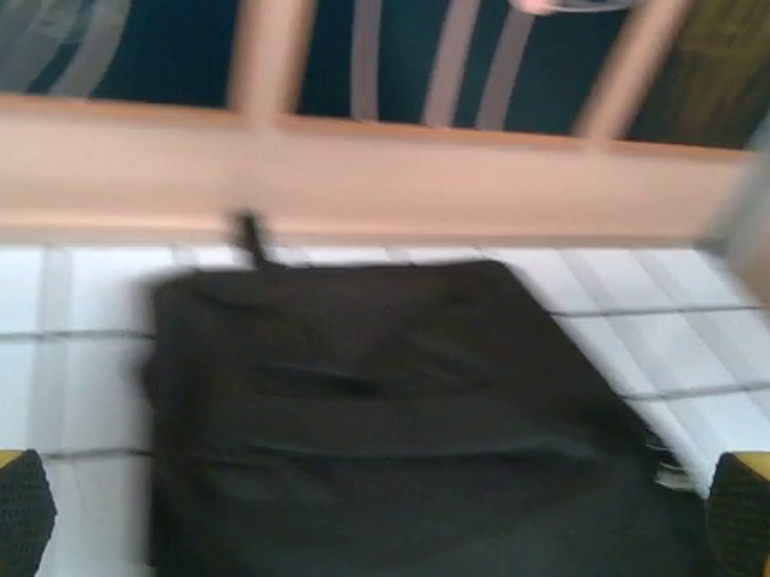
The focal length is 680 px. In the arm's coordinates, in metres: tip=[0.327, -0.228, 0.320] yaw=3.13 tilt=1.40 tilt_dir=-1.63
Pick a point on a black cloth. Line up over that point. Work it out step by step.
Black cloth: pixel (396, 461)
Going straight down, the gripper lands: below the image
Error right in the image ≈ 0.075 m
Error up in the image ≈ 0.165 m
Image right, in the arm's axes = (cos(yaw), sin(yaw)) = (cos(3.13), sin(3.13)) = (-1.000, 0.012)
Image up, in the arm's axes = (-sin(yaw), cos(yaw)) = (-0.012, -1.000)
Move = error right × image right + error up × image up = 0.075 × (-1.000, 0.012) + 0.165 × (-0.012, -1.000) = (-0.077, -0.164) m
Target = tip + move = (0.327, -0.228) + (-0.077, -0.164) = (0.250, -0.392) m
Length of the move = √((-0.077)² + (-0.164)²) = 0.181 m
Lined up before the move (within 0.02 m)? 0.181 ≥ 0.02, so no
